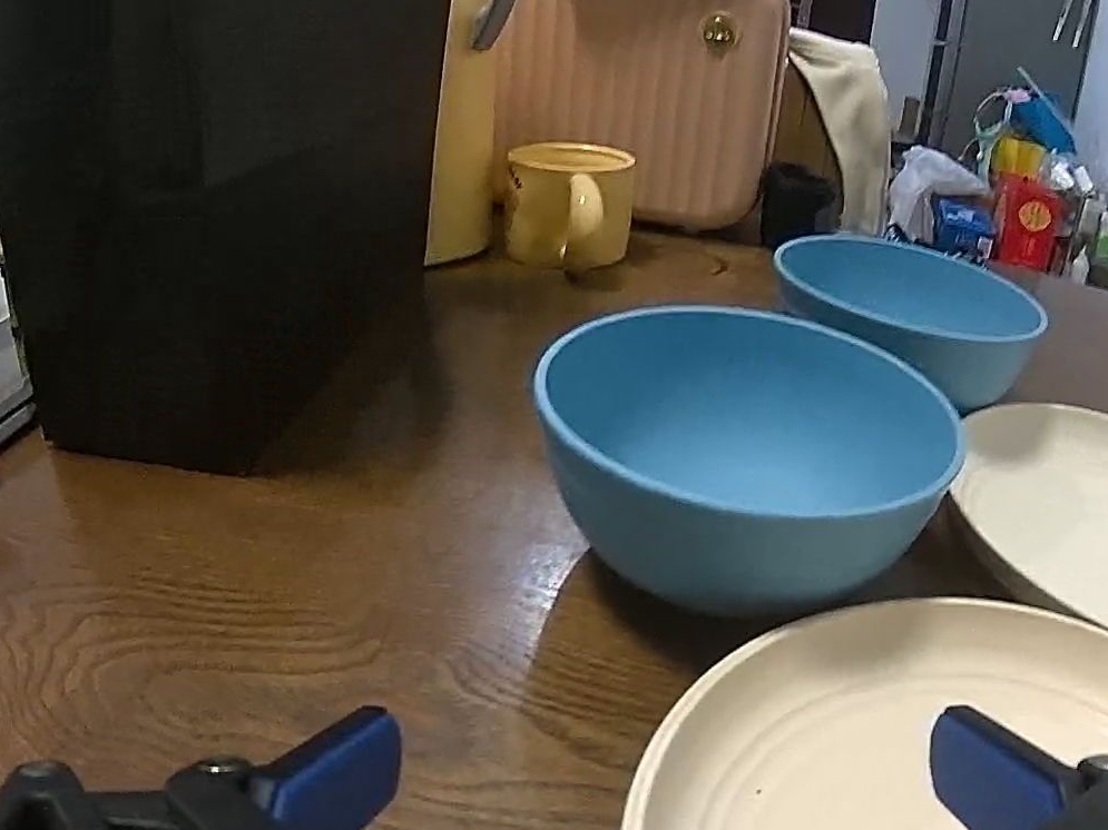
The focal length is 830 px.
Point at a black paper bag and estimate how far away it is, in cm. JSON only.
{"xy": [217, 101], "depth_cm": 25.8}
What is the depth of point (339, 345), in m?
0.429
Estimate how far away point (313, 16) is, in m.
0.299
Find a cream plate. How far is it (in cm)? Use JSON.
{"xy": [850, 770], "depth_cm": 23.7}
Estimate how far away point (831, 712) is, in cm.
25.1
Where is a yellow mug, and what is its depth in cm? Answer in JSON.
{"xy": [567, 204], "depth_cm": 55.7}
